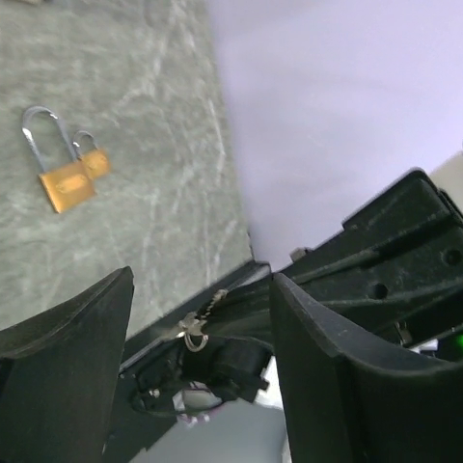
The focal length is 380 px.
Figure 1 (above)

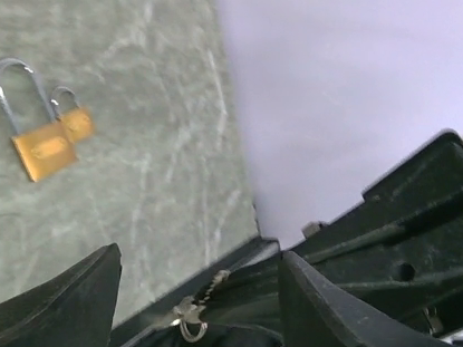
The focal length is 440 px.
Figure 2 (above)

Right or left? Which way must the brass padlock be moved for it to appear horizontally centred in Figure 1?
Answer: Right
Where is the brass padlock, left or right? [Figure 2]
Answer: Left
